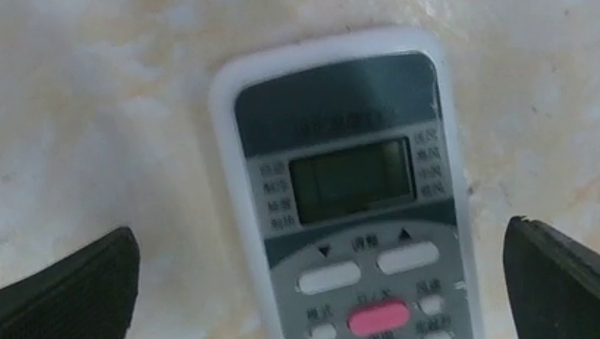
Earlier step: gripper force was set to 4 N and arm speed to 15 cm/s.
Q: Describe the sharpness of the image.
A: Somewhat blurry and soft.
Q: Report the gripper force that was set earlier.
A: 4 N
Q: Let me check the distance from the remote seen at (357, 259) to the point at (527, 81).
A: 6.3 centimeters
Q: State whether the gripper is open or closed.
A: The gripper is open.
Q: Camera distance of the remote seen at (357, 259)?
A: 14.7 centimeters
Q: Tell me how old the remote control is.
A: Can't tell from the photo.
